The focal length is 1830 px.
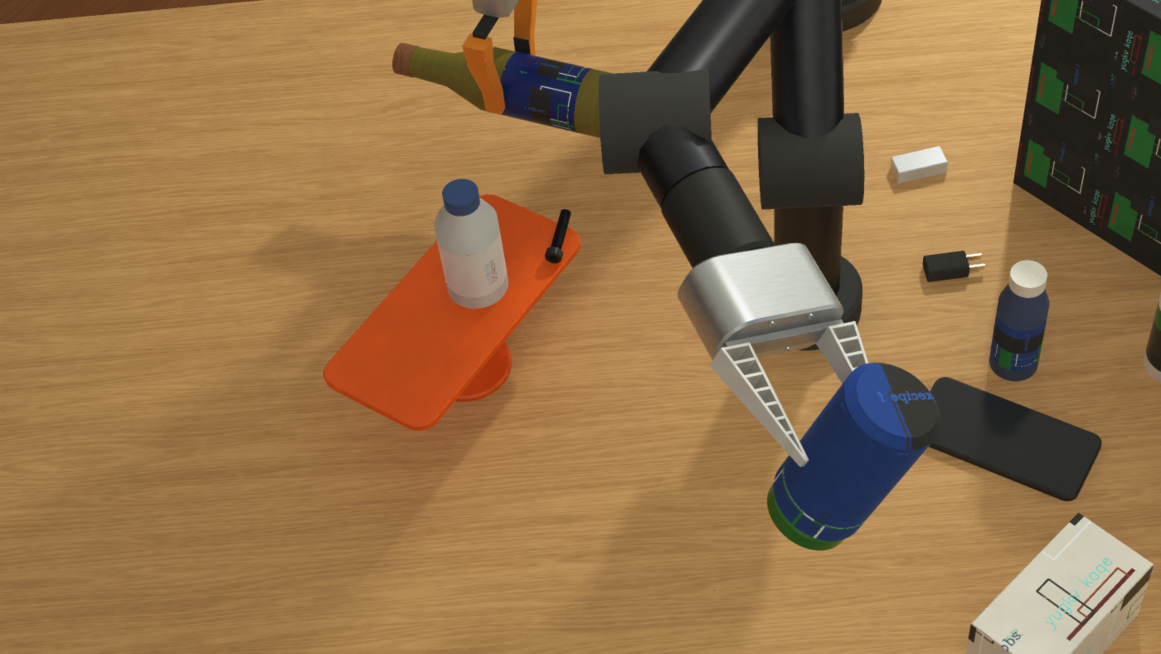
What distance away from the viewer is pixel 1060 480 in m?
1.525

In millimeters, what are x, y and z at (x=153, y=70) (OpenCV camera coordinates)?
(-452, -271, 1940)

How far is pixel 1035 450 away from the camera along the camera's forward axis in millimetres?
1546

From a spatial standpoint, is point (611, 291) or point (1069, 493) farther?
point (611, 291)

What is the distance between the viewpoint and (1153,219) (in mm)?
1622

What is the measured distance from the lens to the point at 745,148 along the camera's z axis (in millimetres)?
1801

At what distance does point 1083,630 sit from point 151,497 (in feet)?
2.585

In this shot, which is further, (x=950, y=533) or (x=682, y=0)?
(x=682, y=0)

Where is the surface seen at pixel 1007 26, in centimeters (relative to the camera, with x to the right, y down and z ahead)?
(43.7, -30.7, 187.9)

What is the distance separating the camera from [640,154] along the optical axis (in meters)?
1.366

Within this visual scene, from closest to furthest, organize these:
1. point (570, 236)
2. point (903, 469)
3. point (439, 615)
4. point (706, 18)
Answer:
point (903, 469)
point (706, 18)
point (439, 615)
point (570, 236)

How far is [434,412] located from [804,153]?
1.216 feet

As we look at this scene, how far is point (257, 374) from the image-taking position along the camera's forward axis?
167.4cm

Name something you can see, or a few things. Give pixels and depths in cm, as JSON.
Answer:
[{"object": "charger", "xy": [949, 265], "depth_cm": 166.8}, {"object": "phone", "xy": [1012, 440], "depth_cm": 155.4}]

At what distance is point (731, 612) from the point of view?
4.861 feet

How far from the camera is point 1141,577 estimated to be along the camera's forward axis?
1.385 meters

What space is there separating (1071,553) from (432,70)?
2.385 feet

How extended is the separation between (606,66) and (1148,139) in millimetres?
571
